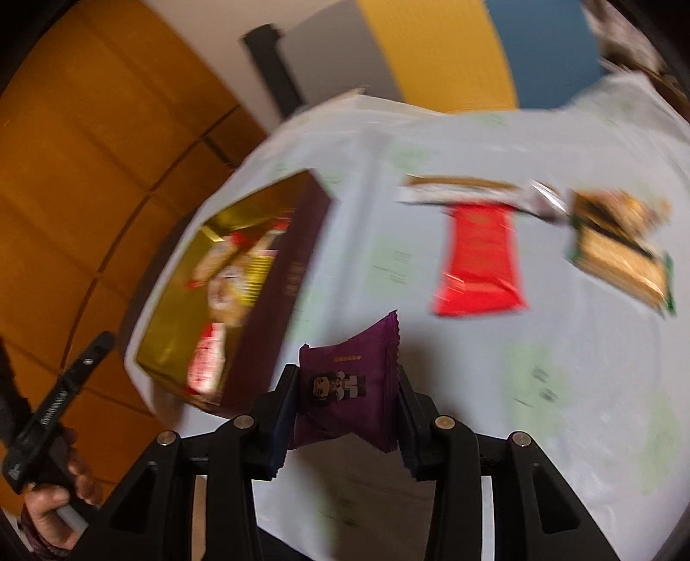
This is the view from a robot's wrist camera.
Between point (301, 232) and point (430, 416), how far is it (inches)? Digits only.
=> 8.7
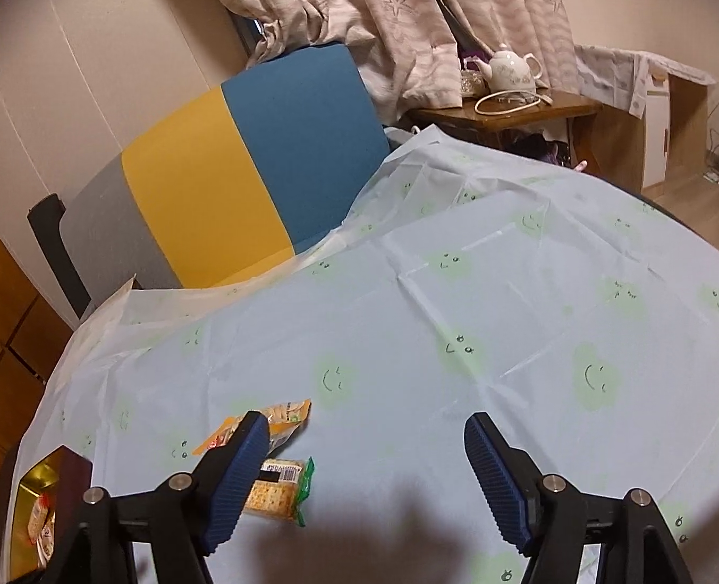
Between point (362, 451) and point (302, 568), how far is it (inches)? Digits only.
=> 4.2
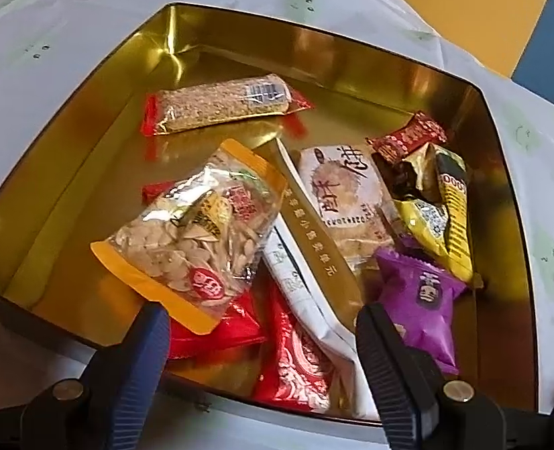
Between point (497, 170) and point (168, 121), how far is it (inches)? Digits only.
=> 9.0
